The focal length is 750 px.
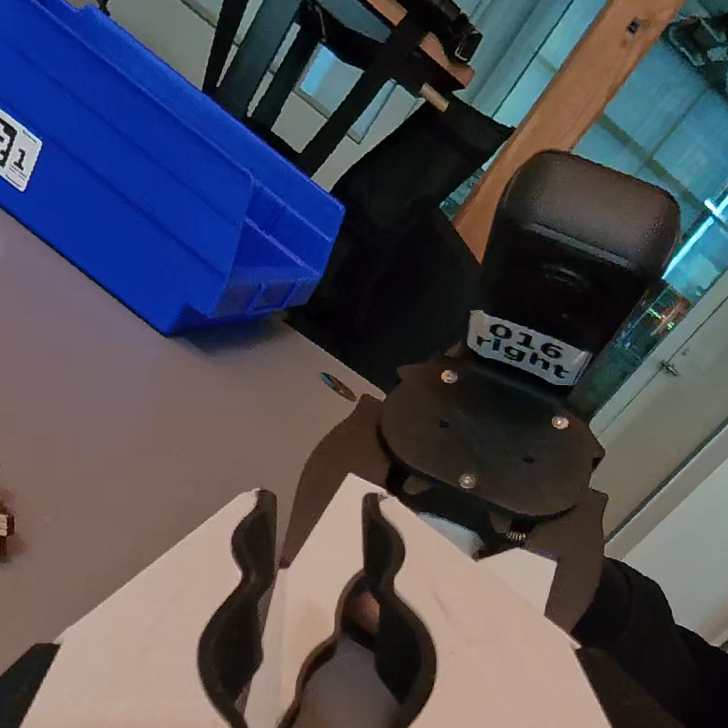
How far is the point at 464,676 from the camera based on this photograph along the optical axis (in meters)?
0.08

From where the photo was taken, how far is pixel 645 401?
13.149ft

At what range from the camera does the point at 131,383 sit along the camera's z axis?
14.77 inches

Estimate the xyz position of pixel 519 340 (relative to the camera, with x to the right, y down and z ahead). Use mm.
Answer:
(48, -4, 250)

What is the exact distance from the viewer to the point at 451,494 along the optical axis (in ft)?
0.79

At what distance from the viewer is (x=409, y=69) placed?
1.75 meters

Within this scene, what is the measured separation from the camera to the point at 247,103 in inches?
69.45

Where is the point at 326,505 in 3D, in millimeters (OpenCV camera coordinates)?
(-12, 46, 232)

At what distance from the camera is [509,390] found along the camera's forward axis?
269 millimetres

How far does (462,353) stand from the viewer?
0.912ft

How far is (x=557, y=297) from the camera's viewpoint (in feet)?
0.72

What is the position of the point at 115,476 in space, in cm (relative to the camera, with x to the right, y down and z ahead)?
(-9.8, 4.6, 29.2)
